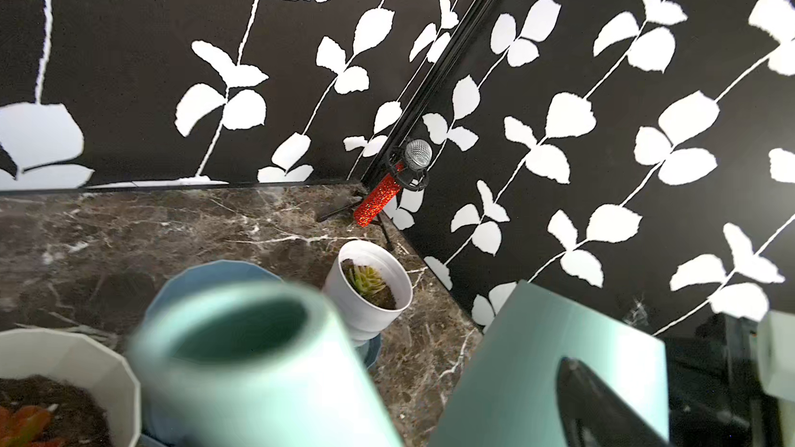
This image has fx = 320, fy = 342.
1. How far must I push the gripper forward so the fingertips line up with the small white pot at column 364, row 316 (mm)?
Roughly 258mm
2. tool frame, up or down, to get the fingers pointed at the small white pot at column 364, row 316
Down
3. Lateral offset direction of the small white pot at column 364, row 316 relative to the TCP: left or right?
Left
